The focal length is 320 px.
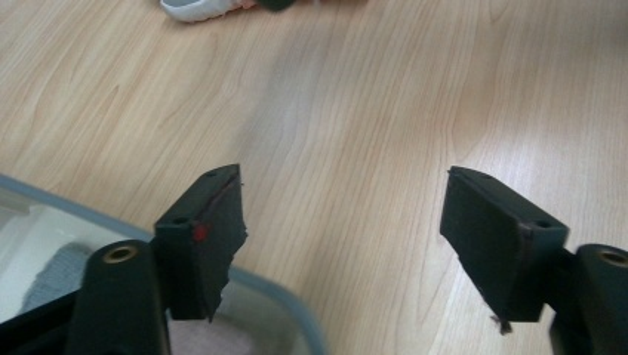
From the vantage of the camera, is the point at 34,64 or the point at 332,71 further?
the point at 34,64

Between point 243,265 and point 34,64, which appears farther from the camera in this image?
point 34,64

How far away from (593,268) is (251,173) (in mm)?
202

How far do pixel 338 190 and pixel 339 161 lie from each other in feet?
0.069

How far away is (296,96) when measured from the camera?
0.253 m

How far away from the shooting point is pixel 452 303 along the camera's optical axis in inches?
7.64

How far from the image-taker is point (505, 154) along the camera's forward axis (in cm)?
22.0

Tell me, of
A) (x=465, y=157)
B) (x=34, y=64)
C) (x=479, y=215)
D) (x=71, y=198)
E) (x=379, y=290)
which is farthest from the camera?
(x=34, y=64)

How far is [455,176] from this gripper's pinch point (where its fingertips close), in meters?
0.038

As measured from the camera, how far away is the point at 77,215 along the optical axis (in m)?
0.237

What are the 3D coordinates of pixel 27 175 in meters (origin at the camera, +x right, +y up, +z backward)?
(-0.231, 0.002, -0.257)

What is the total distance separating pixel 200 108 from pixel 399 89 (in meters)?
0.158

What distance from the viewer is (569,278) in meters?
0.066

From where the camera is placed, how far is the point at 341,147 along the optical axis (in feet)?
0.772

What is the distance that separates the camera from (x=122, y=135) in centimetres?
26.0

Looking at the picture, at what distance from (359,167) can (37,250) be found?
0.239 metres

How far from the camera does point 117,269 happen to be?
2.50 inches

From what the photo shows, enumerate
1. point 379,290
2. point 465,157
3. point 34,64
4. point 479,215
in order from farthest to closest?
point 34,64
point 465,157
point 379,290
point 479,215

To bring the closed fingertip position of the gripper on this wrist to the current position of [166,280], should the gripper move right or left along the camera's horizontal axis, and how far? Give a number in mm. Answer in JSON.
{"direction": "left", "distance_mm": 43}

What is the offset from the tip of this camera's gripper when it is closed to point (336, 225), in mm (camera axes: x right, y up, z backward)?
(6, -25, -103)

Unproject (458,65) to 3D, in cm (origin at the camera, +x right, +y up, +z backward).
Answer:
(11.1, 8.7, -24.7)

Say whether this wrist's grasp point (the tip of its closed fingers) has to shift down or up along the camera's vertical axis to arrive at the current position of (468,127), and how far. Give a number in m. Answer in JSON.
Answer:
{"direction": "up", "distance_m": 0.043}

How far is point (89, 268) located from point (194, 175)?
18.3 cm

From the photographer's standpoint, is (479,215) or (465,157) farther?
(465,157)

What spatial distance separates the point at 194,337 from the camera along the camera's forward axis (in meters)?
0.199

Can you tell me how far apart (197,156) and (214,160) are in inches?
0.56

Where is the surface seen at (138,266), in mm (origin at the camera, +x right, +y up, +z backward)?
(-35, -18, -64)
